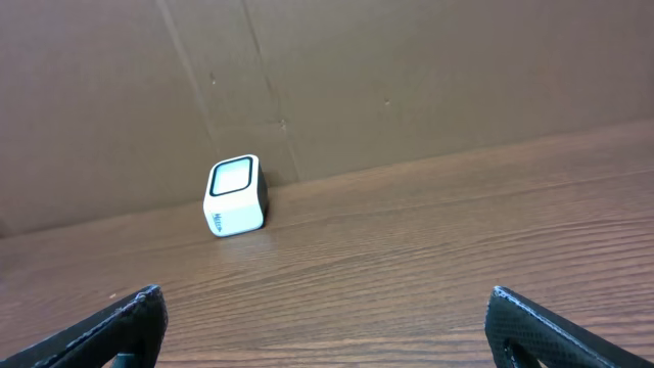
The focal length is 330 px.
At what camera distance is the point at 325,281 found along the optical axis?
0.382m

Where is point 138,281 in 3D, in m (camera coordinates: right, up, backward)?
(-0.270, -0.145, -0.479)

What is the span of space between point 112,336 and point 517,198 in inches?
18.53

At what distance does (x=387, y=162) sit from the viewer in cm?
62.9

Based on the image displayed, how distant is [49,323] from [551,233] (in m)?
0.638

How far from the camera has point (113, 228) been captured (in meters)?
0.686

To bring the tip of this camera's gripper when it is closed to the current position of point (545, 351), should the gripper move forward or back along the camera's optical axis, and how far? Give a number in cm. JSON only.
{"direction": "back", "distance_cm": 2.5}

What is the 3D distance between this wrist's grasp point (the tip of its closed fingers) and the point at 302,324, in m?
0.262

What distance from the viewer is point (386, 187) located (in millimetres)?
550

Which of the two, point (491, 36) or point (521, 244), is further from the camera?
point (491, 36)

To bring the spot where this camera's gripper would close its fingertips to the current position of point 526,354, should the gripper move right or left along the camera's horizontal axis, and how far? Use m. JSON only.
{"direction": "right", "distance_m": 0.049}

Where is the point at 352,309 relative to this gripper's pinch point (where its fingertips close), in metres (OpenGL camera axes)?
(0.029, -0.093, -0.240)

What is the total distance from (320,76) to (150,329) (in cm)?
53.8

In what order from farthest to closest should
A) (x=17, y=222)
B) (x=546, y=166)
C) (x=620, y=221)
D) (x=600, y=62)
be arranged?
(x=17, y=222) → (x=600, y=62) → (x=546, y=166) → (x=620, y=221)

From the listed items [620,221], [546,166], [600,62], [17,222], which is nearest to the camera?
[620,221]

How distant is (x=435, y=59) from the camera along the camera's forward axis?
543 millimetres

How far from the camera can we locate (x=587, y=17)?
49.5 cm

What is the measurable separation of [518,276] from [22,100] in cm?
90.3

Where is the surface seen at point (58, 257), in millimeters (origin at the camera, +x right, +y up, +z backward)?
(-509, -143, -629)

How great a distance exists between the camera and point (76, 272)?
0.555 metres

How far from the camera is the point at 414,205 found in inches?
18.89

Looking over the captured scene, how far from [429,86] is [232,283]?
439 mm

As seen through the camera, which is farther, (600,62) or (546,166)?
(600,62)

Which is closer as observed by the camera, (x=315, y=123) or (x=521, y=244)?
(x=521, y=244)

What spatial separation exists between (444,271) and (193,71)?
0.528 meters

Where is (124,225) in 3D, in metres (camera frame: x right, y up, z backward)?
(-0.418, -0.090, -0.689)

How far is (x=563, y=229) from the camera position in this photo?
1.183 ft
